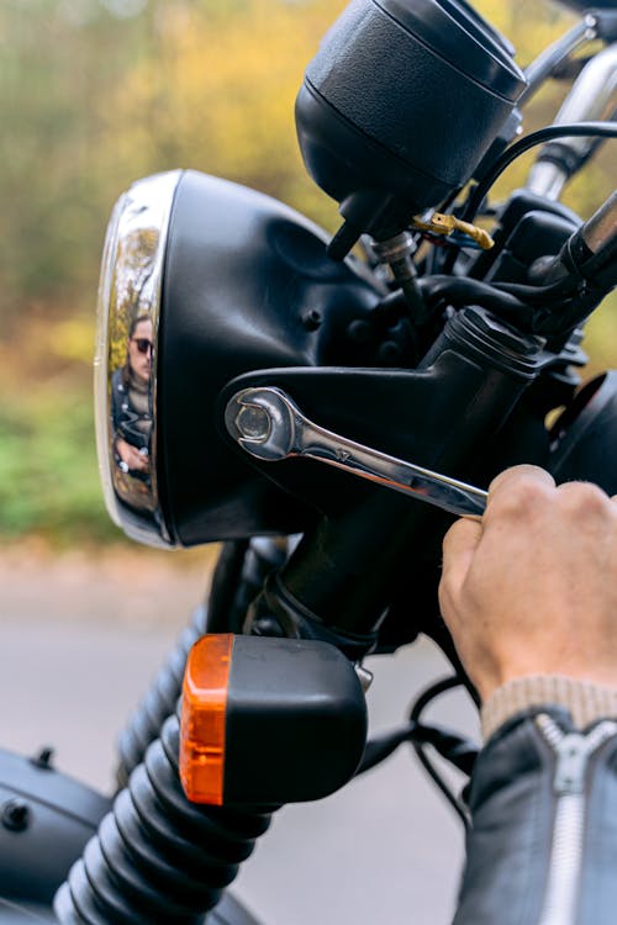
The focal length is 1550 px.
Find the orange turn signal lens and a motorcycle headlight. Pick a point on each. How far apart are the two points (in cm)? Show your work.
Orange turn signal lens: at (205, 718), depth ≈ 69.7 cm
Motorcycle headlight: at (195, 341), depth ≈ 74.4 cm
Gap in the image plane ≈ 17.4 cm
Depth gap = 74.4 - 69.7 = 4.7 cm
Total distance = √(gap in the image plane² + depth gap²) = √(17.4² + 4.7²) = 18.0 cm
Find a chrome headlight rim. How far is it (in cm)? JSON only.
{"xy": [112, 318], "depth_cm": 75.7}
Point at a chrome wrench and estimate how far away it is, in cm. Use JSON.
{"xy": [311, 440], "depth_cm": 73.1}
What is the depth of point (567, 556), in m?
0.665
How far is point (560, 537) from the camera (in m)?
0.670
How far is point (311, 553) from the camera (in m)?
0.771
